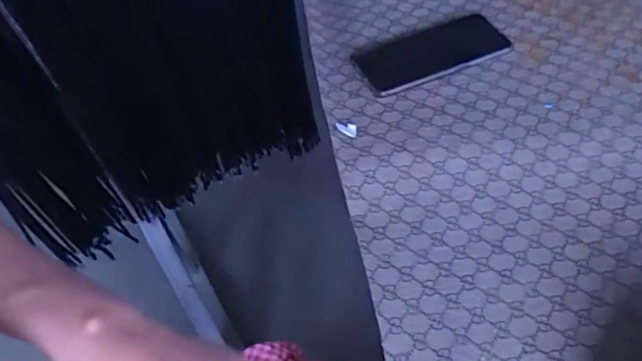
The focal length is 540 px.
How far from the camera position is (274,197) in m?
1.35

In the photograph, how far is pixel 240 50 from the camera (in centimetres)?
79.6

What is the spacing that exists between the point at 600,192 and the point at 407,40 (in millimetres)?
272

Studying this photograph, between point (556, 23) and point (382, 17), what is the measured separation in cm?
19.7

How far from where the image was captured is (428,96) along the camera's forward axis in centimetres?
53.7

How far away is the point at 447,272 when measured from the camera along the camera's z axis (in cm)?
42.4

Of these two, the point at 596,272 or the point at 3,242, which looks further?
the point at 596,272

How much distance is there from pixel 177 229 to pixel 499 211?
869 millimetres

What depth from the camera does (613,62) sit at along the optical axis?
52.6 cm

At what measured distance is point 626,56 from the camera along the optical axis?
0.53 meters

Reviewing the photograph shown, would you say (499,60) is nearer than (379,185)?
No

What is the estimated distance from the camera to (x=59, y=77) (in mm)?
745

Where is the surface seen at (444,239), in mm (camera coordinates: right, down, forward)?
(104, 50, 442)

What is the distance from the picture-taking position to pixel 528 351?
37.5cm

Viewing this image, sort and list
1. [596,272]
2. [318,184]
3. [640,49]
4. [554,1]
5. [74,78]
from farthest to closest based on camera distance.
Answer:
1. [318,184]
2. [74,78]
3. [554,1]
4. [640,49]
5. [596,272]

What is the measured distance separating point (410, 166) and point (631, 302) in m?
0.21

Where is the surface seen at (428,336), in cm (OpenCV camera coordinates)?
(8.1, 11.7, 39.4)

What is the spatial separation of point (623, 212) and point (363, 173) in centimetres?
22.5

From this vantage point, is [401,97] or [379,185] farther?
[401,97]

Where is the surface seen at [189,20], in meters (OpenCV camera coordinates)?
(-0.168, -0.207, 0.743)

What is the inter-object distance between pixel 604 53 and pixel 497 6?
0.14 meters

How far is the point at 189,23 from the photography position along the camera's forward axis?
745mm

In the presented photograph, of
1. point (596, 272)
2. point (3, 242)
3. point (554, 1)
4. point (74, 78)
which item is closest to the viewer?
point (3, 242)
